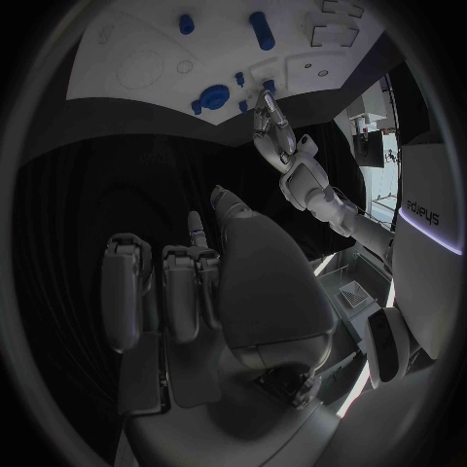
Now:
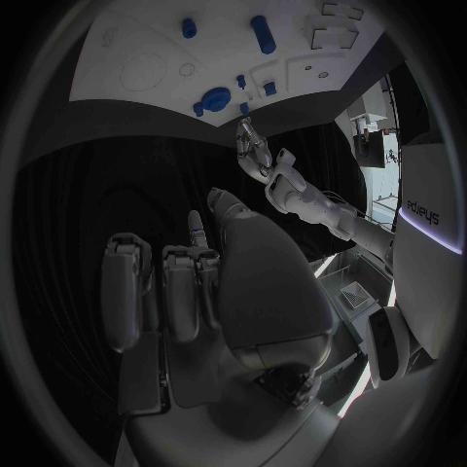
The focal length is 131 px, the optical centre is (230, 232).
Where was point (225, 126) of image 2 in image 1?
[223, 125]
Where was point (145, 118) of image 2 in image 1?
[143, 116]
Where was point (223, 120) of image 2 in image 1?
[221, 118]
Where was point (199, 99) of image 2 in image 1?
[198, 97]
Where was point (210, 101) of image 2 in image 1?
[208, 99]
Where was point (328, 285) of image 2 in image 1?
[327, 284]
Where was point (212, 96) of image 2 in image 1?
[210, 94]
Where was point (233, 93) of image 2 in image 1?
[232, 91]
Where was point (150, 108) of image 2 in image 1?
[147, 106]
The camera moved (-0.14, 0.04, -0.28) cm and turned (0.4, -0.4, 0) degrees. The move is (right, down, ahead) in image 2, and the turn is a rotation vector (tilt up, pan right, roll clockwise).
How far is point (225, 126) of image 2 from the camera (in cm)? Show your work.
In image 1: (223, 125)
Lens distortion: too large to triangulate
Estimated depth ≈ 41.1 cm
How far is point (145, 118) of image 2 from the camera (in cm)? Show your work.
In image 1: (143, 116)
Lens distortion: too large to triangulate
Estimated depth ≈ 19.1 cm
